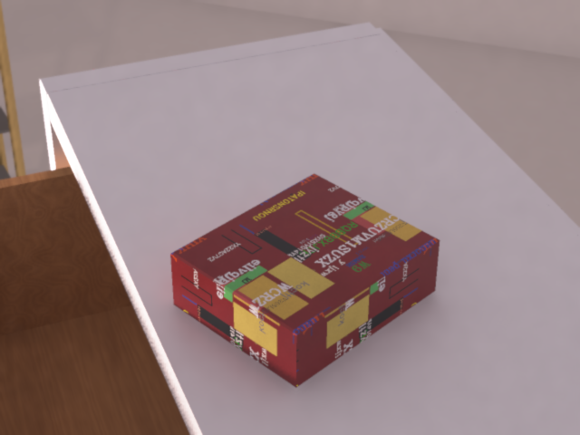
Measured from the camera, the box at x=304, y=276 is 486 mm away.
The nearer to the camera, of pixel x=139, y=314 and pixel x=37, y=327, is pixel x=139, y=314.
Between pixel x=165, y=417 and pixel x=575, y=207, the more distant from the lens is pixel x=575, y=207.
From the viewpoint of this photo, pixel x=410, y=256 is 497 mm away.
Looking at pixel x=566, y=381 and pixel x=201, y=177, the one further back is pixel x=201, y=177.
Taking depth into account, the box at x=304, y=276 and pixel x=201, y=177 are 128 mm apart.
